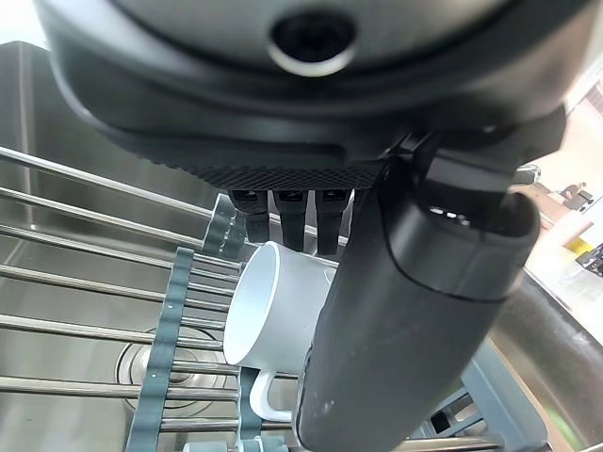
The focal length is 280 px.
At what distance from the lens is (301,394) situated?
106 mm

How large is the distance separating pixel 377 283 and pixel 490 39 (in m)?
0.04

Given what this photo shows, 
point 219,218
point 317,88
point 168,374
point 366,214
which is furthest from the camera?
point 219,218

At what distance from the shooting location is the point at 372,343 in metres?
0.07

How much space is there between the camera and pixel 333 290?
0.273ft

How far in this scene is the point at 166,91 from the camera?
48mm

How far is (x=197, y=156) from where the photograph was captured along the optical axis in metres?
0.06

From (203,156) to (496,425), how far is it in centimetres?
21.7

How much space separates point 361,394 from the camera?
76 mm

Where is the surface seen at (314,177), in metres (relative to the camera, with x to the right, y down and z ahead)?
(0.000, -0.017, 0.081)

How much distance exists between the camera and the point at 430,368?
0.07 meters

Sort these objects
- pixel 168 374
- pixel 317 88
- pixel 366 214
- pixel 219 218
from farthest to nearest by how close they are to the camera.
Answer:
pixel 219 218 > pixel 168 374 > pixel 366 214 > pixel 317 88

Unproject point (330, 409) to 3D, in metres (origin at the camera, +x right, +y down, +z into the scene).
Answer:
(0.004, 0.051, 0.085)

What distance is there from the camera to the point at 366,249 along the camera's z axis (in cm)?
6.6

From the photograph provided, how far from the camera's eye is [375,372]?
0.07 m

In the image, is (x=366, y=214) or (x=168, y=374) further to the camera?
(x=168, y=374)

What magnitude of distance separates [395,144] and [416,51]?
1.7 cm

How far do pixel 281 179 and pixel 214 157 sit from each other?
0.079ft

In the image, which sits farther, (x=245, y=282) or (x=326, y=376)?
(x=245, y=282)

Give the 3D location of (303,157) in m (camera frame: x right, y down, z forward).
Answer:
(-0.002, -0.017, 0.062)

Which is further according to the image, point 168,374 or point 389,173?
point 168,374

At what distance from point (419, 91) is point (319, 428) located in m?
0.10

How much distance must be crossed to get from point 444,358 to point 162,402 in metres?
0.14
